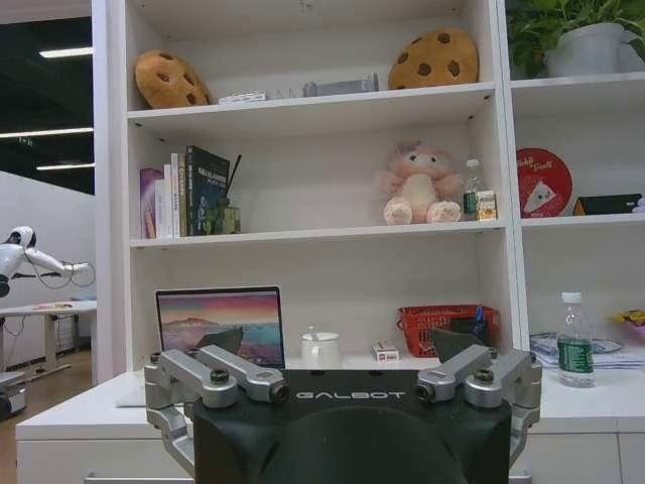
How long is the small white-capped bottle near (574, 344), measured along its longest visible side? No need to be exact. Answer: Around 18 cm.
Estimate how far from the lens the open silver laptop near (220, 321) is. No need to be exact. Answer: Around 93 cm.
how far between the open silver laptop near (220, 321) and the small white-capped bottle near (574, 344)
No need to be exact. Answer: Around 74 cm.
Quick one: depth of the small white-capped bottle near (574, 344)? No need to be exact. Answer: Around 74 cm.
